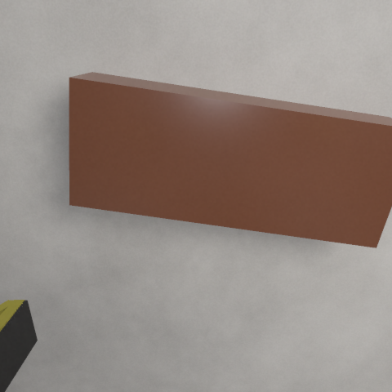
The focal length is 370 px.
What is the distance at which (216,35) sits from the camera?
0.158 meters

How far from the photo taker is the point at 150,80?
16.5 cm

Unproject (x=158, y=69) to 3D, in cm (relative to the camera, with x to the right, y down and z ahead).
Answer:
(-1.7, -5.7, 16.5)

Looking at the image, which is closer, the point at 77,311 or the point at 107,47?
the point at 107,47

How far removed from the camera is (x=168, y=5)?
15.5 cm

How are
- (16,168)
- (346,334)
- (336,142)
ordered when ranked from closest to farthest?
(336,142)
(16,168)
(346,334)

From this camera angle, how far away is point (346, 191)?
0.499 ft

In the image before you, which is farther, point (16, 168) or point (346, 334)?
point (346, 334)

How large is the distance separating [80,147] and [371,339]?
0.651 ft

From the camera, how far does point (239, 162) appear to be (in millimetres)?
150

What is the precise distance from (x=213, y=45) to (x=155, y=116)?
4.4cm

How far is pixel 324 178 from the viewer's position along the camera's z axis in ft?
0.494

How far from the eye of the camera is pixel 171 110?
0.470 ft

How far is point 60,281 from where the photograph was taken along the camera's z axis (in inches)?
8.36

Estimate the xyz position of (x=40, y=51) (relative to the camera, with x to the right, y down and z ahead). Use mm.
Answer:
(-69, -64, 165)

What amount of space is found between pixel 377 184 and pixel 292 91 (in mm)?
55

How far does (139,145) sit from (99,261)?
86 millimetres
